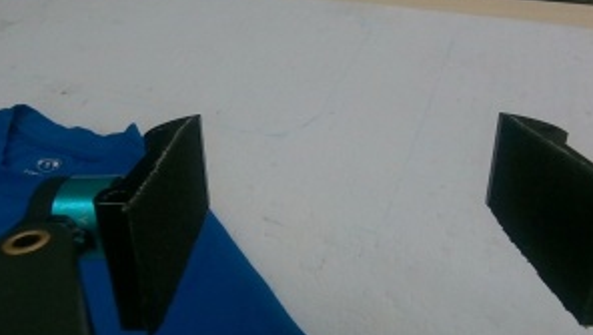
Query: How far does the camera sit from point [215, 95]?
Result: 34.8 cm
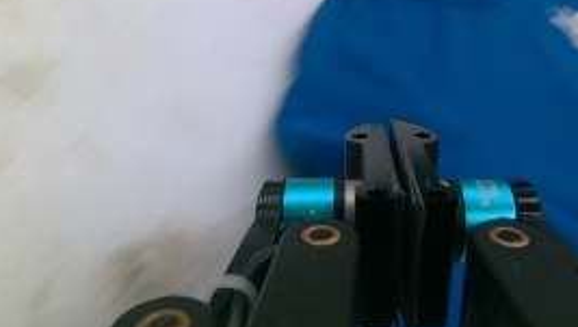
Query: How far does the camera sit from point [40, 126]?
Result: 15.1 cm
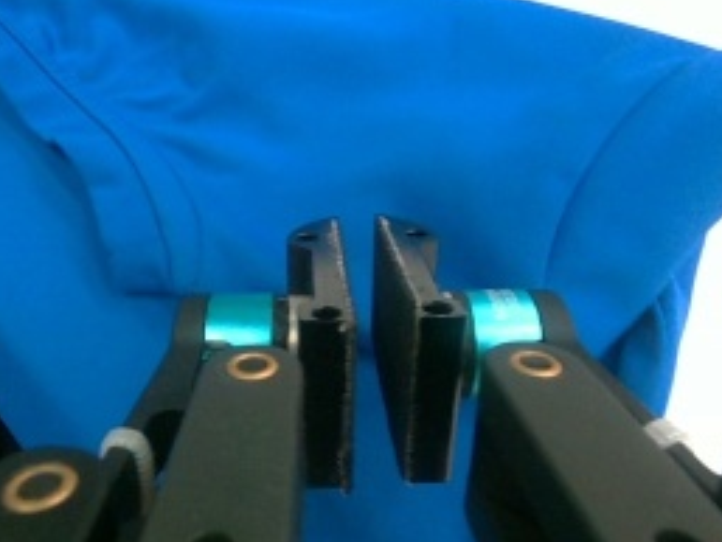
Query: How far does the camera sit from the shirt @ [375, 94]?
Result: 18.1 cm
